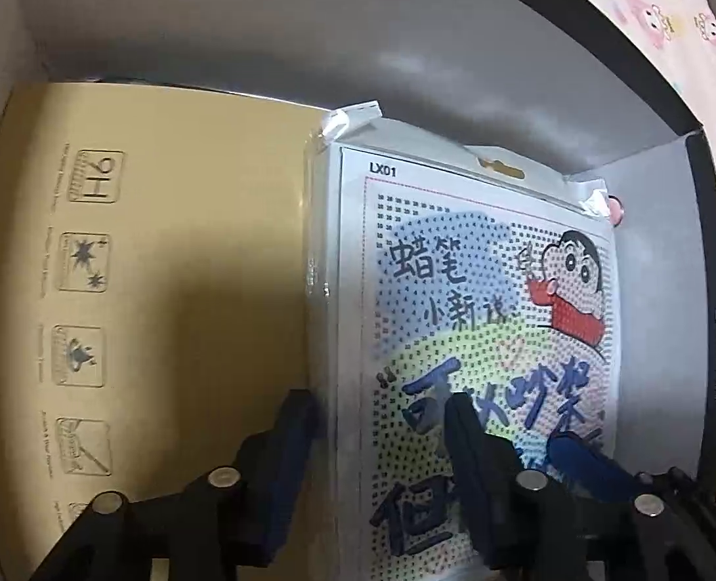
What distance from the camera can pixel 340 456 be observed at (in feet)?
0.337

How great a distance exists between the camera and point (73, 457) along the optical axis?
0.088 meters

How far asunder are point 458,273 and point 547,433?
74 millimetres

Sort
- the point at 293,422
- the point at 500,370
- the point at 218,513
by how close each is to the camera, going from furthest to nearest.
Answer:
1. the point at 500,370
2. the point at 293,422
3. the point at 218,513

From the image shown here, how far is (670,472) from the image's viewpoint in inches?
4.09

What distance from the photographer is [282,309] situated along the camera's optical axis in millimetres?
121

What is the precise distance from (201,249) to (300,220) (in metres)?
0.033

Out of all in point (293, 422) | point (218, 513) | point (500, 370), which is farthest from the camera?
point (500, 370)

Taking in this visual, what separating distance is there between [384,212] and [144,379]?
0.084 meters

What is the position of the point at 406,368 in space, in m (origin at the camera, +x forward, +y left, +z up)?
(0.113, -0.014, -0.022)

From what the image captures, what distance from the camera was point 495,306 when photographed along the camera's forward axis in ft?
0.425

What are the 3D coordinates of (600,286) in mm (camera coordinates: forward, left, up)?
(158, -109, 3)

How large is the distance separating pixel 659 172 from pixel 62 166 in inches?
9.59

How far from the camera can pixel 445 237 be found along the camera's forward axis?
0.404 feet

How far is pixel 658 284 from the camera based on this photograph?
5.92 inches

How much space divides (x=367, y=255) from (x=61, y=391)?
9.7 centimetres

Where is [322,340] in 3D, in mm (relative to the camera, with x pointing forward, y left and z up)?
(105, 9, -13)

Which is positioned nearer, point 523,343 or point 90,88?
point 90,88

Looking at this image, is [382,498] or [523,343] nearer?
[382,498]

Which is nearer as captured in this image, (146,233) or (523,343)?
(146,233)

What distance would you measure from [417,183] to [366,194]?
1.9cm

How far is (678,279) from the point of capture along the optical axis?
14.0 cm

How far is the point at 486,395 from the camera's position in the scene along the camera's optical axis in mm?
125
